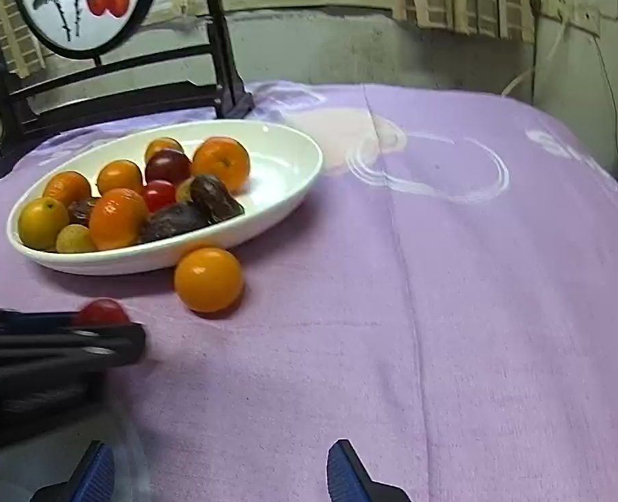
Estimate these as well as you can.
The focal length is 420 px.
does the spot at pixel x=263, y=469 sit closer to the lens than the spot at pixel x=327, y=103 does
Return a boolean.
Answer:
True
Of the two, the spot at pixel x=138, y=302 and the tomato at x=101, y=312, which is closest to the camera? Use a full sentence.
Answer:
The spot at pixel x=138, y=302 and the tomato at x=101, y=312 differ in depth, and the closer of them is the tomato at x=101, y=312.
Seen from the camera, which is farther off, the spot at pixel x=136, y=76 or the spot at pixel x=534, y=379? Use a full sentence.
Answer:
Between the spot at pixel x=136, y=76 and the spot at pixel x=534, y=379, the more distant from the lens is the spot at pixel x=136, y=76.
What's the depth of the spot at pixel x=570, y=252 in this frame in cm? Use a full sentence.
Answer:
The camera is separated from the spot at pixel x=570, y=252 by 26.1 cm.
